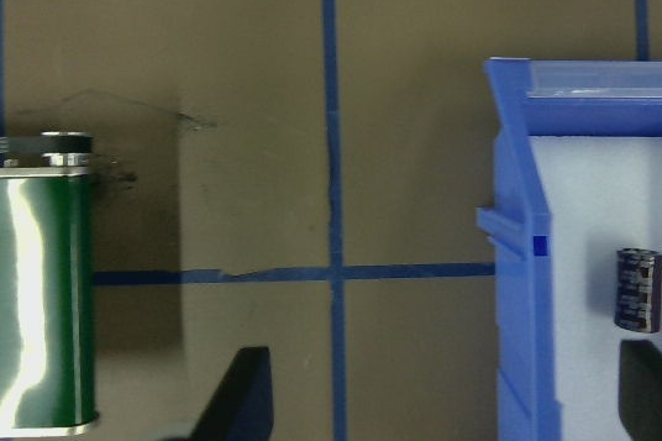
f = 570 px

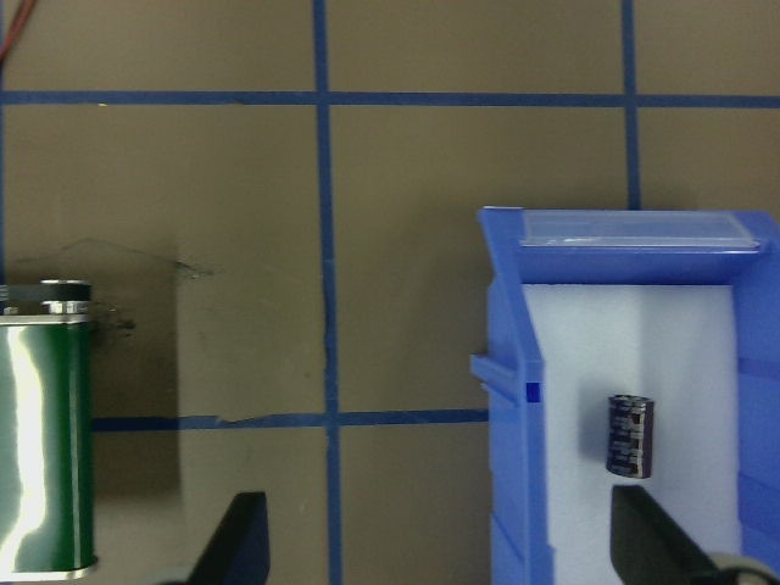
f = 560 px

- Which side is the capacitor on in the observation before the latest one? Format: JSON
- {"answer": "right"}
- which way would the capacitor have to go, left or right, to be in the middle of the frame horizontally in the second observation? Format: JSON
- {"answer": "left"}
